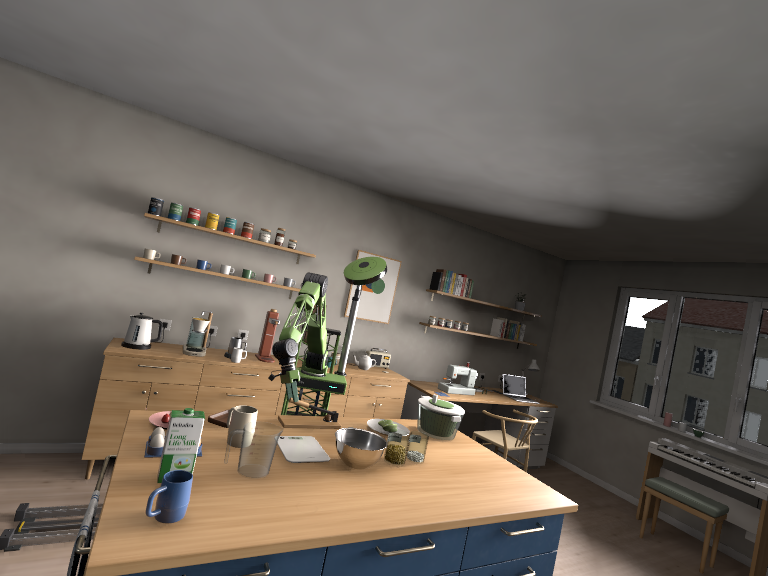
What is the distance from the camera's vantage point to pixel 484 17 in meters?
1.324

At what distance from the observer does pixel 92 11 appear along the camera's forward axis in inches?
69.54

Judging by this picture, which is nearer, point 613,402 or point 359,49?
point 359,49

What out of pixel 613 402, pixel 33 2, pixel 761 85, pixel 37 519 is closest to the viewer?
pixel 761 85

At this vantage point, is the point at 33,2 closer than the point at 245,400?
Yes

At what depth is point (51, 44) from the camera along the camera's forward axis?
7.097 feet

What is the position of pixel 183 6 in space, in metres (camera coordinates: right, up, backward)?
(-0.825, 1.158, -1.598)

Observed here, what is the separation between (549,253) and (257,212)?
12.022 feet

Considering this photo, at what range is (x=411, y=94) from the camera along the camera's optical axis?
75.07 inches

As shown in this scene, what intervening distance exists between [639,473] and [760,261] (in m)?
2.333

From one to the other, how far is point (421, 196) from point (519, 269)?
1.889 m

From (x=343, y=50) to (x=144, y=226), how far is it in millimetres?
2122

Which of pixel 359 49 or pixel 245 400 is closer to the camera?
pixel 359 49

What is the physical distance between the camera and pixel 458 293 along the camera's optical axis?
415.7cm

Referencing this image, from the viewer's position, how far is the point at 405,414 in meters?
3.995

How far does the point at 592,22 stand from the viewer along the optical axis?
1.252 meters

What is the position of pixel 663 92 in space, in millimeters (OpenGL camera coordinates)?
(1090, 762, -1514)

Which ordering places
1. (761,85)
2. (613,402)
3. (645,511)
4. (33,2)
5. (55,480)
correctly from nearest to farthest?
(761,85) → (33,2) → (55,480) → (645,511) → (613,402)

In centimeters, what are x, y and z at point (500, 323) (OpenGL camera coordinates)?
(134.7, -41.1, -449.1)

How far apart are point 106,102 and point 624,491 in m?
5.835

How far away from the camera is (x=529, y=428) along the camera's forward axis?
359.7cm

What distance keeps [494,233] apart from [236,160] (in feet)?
9.441

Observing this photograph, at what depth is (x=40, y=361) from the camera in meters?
2.685
